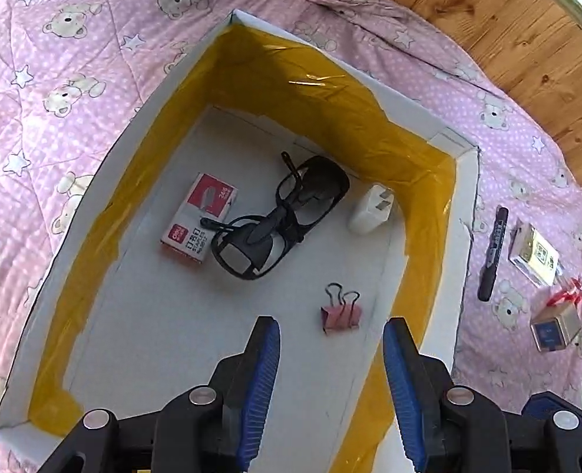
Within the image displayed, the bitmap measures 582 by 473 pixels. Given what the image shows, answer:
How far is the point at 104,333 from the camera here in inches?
9.74

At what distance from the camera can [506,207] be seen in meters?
0.42

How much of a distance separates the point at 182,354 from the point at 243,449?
0.21m

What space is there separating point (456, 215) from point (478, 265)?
16.4cm

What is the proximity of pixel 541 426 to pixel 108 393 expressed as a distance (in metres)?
0.27

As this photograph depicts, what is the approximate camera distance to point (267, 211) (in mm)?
317

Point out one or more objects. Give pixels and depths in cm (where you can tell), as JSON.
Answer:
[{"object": "small blue-and-gold box", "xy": [555, 328], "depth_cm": 34.1}, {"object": "gold packet", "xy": [536, 254], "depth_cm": 38.2}, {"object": "staple box", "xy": [198, 221], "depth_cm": 28.2}, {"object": "white plug", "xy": [370, 209], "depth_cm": 30.5}, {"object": "black pen", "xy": [492, 253], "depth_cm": 37.8}, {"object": "black glasses", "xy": [280, 218]}]

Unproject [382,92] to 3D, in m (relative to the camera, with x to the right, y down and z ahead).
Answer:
(0.067, -0.110, 0.252)

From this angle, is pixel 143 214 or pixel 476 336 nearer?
pixel 143 214

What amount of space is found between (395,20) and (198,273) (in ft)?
1.31

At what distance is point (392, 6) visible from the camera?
0.39 m

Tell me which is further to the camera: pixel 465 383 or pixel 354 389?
pixel 465 383

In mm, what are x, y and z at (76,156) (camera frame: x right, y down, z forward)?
(-192, -69, 276)

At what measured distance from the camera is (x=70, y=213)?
0.859 ft

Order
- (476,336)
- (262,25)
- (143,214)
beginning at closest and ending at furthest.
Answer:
1. (262,25)
2. (143,214)
3. (476,336)

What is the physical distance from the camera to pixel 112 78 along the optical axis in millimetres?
307

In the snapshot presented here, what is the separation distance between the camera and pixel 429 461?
0.198 ft

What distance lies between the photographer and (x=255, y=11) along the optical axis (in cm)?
38.9
